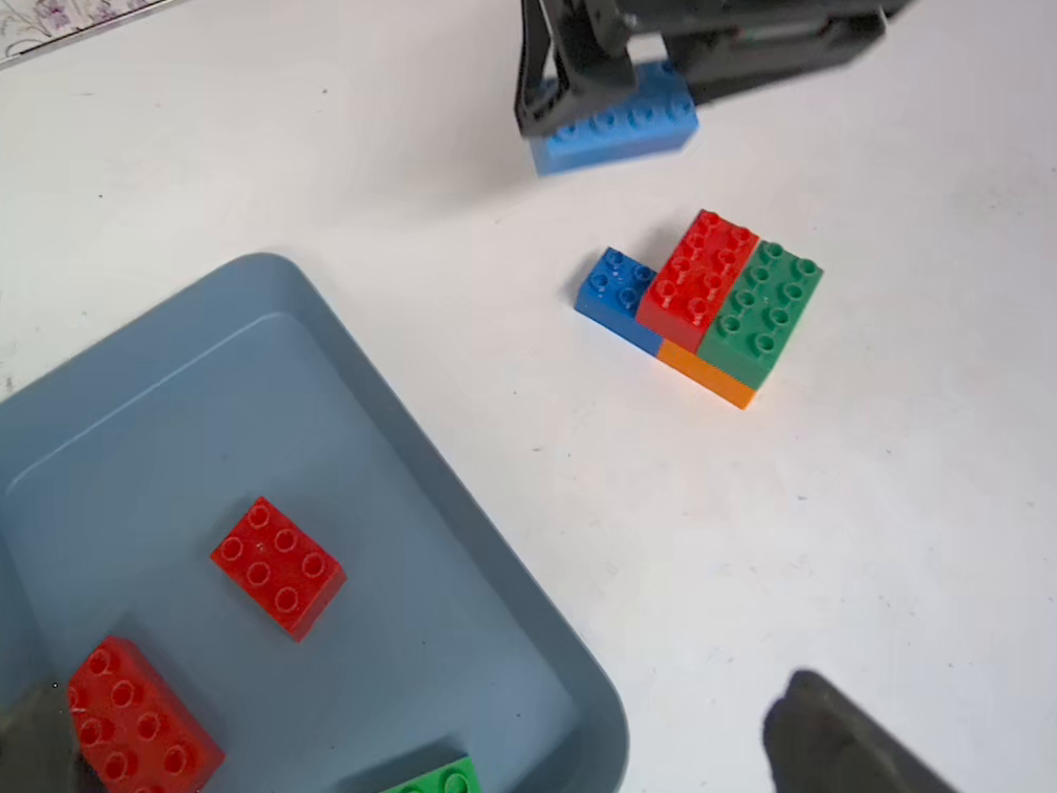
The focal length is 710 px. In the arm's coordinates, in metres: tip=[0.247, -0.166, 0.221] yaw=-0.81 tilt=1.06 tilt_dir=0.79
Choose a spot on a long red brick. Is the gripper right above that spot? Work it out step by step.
Long red brick: at (141, 736)
Spot straight below the gripper: (457, 774)
Offset right in the image ≈ -0.119 m
Offset up in the image ≈ 0.011 m
Image right, in the arm's axes = (cos(yaw), sin(yaw)) = (cos(-0.81), sin(-0.81)) = (0.689, -0.724)
Image up, in the arm's axes = (-sin(yaw), cos(yaw)) = (0.724, 0.689)
Move = offset right × image right + offset up × image up = -0.119 × (0.689, -0.724) + 0.011 × (0.724, 0.689) = (-0.074, 0.094) m
Goal = tip + move = (0.247, -0.166) + (-0.074, 0.094) = (0.173, -0.072) m
Length of the move = √((-0.074)² + 0.094²) = 0.120 m
Lined up (within 0.02 m)? 0.120 ≥ 0.02, so no
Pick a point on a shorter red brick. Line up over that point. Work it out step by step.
Shorter red brick: at (279, 566)
Spot straight below the gripper: (457, 774)
Offset right in the image ≈ -0.073 m
Offset up in the image ≈ 0.070 m
Image right, in the arm's axes = (cos(yaw), sin(yaw)) = (cos(-0.81), sin(-0.81)) = (0.689, -0.724)
Image up, in the arm's axes = (-sin(yaw), cos(yaw)) = (0.724, 0.689)
Move = offset right × image right + offset up × image up = -0.073 × (0.689, -0.724) + 0.070 × (0.724, 0.689) = (0.000, 0.101) m
Goal = tip + move = (0.247, -0.166) + (0.000, 0.101) = (0.247, -0.065) m
Length of the move = √(0.000² + 0.101²) = 0.101 m
Lined up to begin with (within 0.02 m)? 0.101 ≥ 0.02, so no
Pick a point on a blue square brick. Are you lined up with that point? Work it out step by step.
Blue square brick: at (615, 285)
Spot straight below the gripper: (457, 774)
Offset right in the image ≈ 0.087 m
Offset up in the image ≈ 0.202 m
Image right, in the arm's axes = (cos(yaw), sin(yaw)) = (cos(-0.81), sin(-0.81)) = (0.689, -0.724)
Image up, in the arm's axes = (-sin(yaw), cos(yaw)) = (0.724, 0.689)
Move = offset right × image right + offset up × image up = 0.087 × (0.689, -0.724) + 0.202 × (0.724, 0.689) = (0.206, 0.076) m
Goal = tip + move = (0.247, -0.166) + (0.206, 0.076) = (0.453, -0.090) m
Length of the move = √(0.206² + 0.076²) = 0.220 m
Lined up (within 0.02 m)? 0.220 ≥ 0.02, so no
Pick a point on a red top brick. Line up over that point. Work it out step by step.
Red top brick: at (696, 278)
Spot straight below the gripper: (457, 774)
Offset right in the image ≈ 0.121 m
Offset up in the image ≈ 0.189 m
Image right, in the arm's axes = (cos(yaw), sin(yaw)) = (cos(-0.81), sin(-0.81)) = (0.689, -0.724)
Image up, in the arm's axes = (-sin(yaw), cos(yaw)) = (0.724, 0.689)
Move = offset right × image right + offset up × image up = 0.121 × (0.689, -0.724) + 0.189 × (0.724, 0.689) = (0.220, 0.043) m
Goal = tip + move = (0.247, -0.166) + (0.220, 0.043) = (0.467, -0.123) m
Length of the move = √(0.220² + 0.043²) = 0.224 m
Lined up to begin with (within 0.02 m)? 0.224 ≥ 0.02, so no
